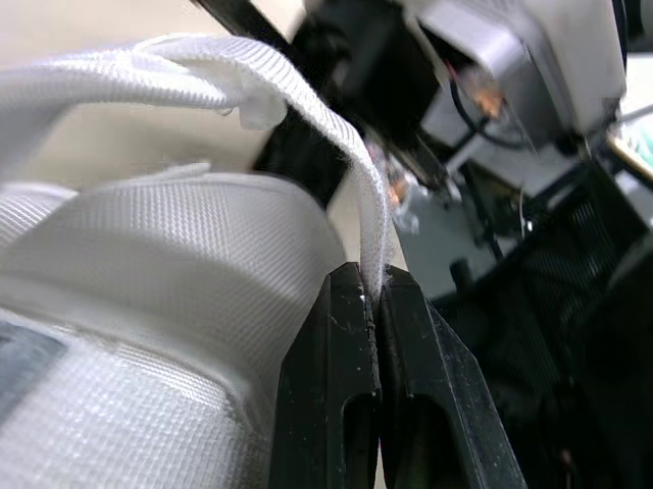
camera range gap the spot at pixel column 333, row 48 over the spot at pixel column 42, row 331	2.5 inches
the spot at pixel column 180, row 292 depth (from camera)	3.4 inches
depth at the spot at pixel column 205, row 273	3.6 inches
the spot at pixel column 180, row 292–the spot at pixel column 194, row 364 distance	0.6 inches
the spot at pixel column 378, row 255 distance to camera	3.1 inches
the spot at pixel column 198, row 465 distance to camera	2.7 inches
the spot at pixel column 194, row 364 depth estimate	3.2 inches
